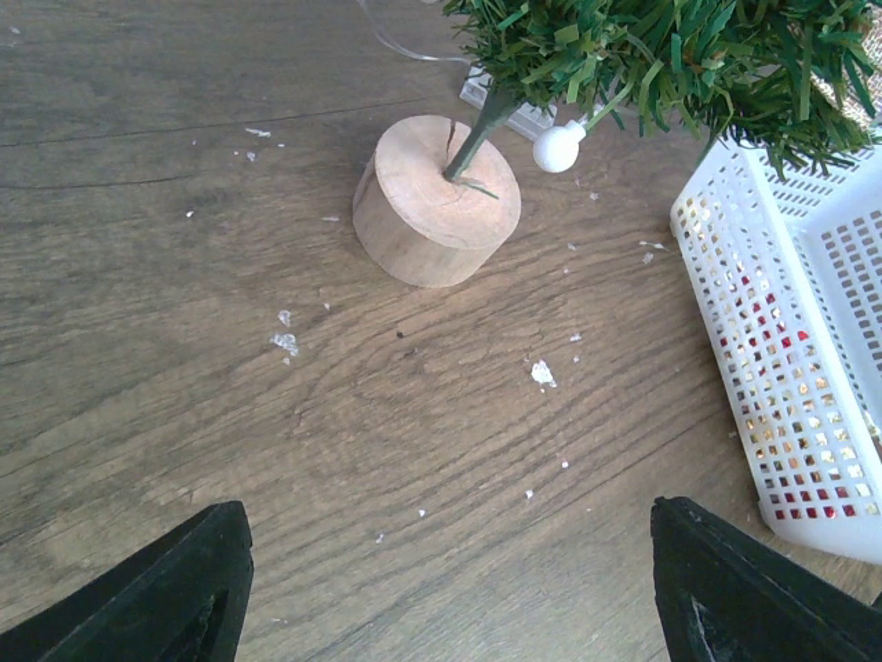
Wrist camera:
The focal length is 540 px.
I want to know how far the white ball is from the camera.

I'd estimate 18.2 cm.

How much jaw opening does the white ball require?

About 1.5 cm.

